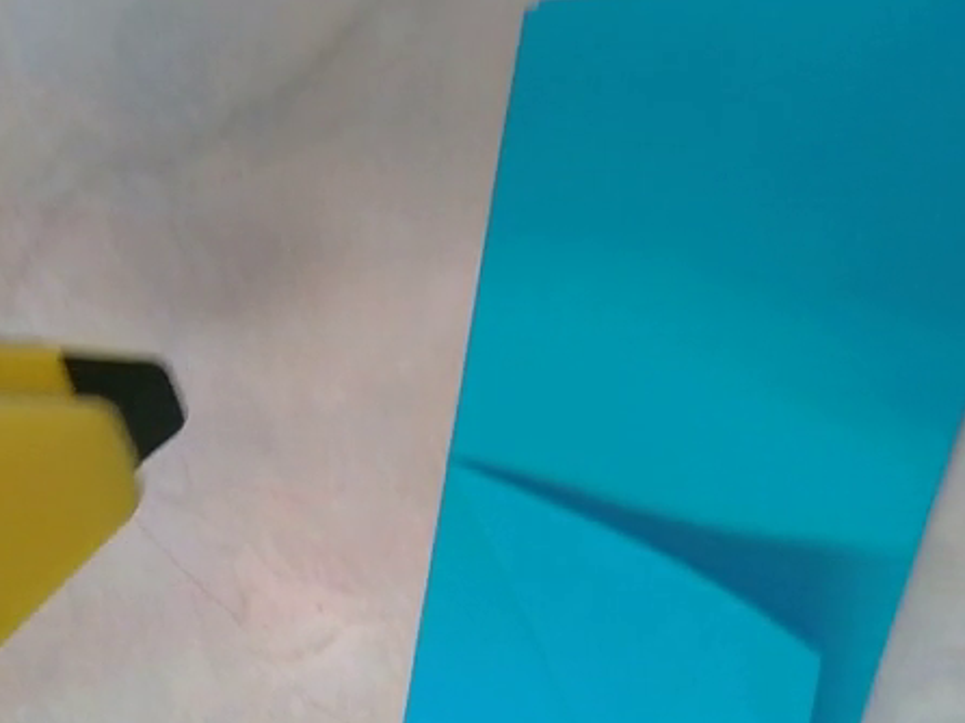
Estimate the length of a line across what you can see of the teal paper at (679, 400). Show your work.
Actual size ≈ 9.6 cm
Edges: (471, 330), (935, 487)
Size in the image = sqrt((935 - 471)^2 + (487 - 330)^2) = 490 px
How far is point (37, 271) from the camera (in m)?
0.32
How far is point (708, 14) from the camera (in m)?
0.15
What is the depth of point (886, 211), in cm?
13.8
